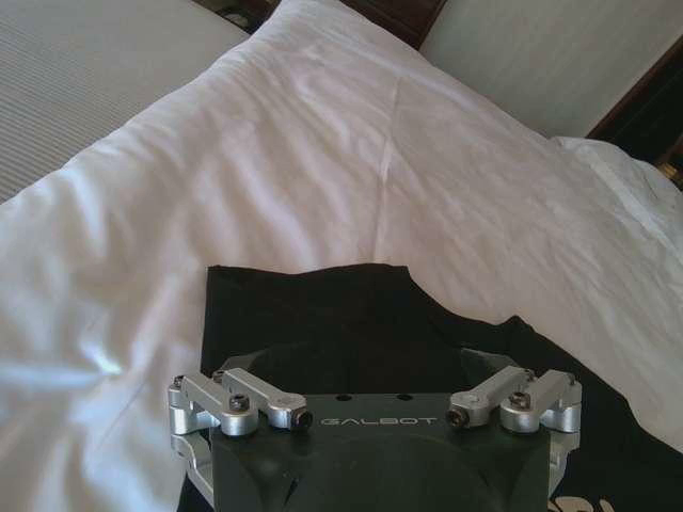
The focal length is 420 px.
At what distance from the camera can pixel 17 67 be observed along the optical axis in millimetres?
657

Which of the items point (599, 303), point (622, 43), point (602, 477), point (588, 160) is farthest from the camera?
point (622, 43)

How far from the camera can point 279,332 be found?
318 millimetres

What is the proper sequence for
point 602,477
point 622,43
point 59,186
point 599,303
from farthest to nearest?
point 622,43 → point 599,303 → point 602,477 → point 59,186

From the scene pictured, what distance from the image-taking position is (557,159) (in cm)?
125.2

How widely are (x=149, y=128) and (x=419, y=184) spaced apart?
1.215ft

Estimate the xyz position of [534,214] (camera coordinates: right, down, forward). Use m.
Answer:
(0.347, -0.085, 0.769)

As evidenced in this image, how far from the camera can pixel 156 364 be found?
26.0 centimetres

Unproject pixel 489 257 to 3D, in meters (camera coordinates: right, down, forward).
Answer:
(0.198, -0.005, 0.576)

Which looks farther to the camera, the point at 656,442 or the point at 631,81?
the point at 631,81

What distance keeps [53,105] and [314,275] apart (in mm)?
549

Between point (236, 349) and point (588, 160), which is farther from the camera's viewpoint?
point (588, 160)

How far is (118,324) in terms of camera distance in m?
0.27

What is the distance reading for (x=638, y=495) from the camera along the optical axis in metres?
0.39

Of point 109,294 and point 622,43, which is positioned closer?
point 109,294

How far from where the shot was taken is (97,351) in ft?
0.82

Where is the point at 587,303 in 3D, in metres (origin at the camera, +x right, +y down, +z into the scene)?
(0.363, 0.063, 0.626)

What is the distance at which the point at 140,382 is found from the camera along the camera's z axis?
0.25 m

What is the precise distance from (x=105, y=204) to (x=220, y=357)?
164 millimetres

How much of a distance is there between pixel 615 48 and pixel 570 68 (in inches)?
11.37

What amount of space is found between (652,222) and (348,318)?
114.3 cm

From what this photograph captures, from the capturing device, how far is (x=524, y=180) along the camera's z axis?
2.922 ft

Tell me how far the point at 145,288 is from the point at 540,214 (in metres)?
0.71
